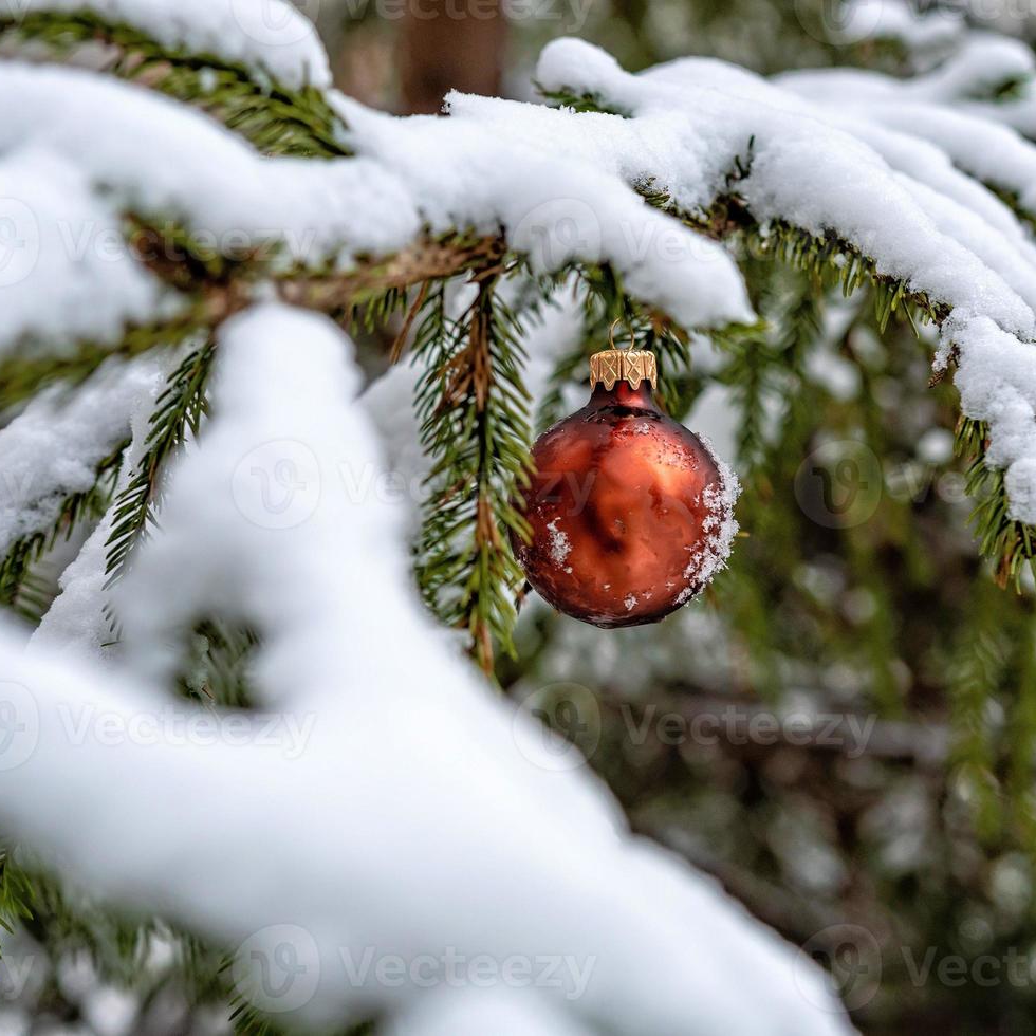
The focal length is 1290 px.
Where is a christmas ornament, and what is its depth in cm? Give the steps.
Pixel: (626, 505)
Endpoints: (623, 623), (629, 350)
Apparent size = sqrt((629 - 623)^2 + (623 - 350)^2) = 273 px
Actual size: about 7.5 cm
Distance from the camera = focal length * actual size / apparent size = 1290 * 7.5 / 273 = 35.4 cm
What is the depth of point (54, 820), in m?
0.196
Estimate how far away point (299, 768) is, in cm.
20.5
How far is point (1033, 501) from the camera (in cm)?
31.1
